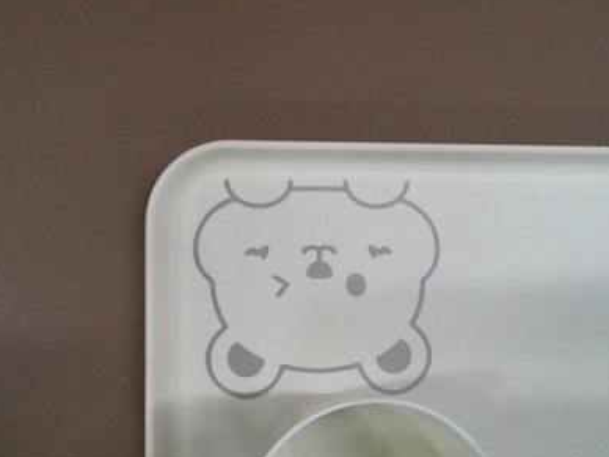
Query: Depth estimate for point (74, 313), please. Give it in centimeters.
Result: 24.6 cm or so.
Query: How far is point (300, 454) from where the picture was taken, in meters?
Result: 0.243 m or so.
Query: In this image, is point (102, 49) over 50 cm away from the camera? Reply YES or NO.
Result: NO
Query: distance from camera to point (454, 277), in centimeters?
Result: It's about 26.3 cm away.
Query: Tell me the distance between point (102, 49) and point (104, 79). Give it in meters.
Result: I get 0.013 m.
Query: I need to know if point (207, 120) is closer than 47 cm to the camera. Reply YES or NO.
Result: YES
